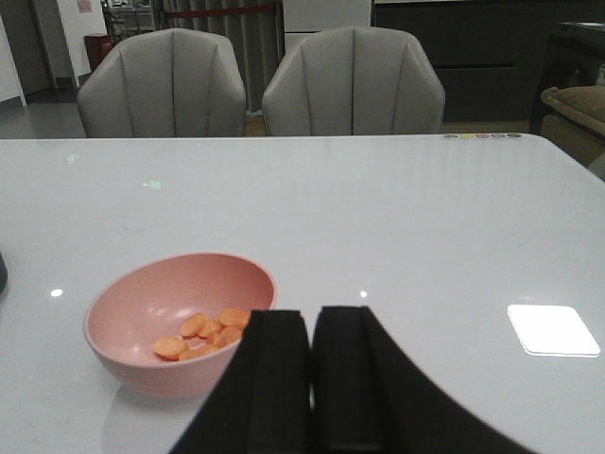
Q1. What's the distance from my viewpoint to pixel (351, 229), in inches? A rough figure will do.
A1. 22 in

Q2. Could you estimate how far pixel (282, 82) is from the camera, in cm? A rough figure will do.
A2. 122 cm

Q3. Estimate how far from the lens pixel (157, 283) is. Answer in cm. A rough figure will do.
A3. 39 cm

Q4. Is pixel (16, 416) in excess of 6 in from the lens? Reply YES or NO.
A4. YES

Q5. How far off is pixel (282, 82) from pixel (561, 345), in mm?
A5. 998 mm

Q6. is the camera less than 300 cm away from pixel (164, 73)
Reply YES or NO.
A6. YES

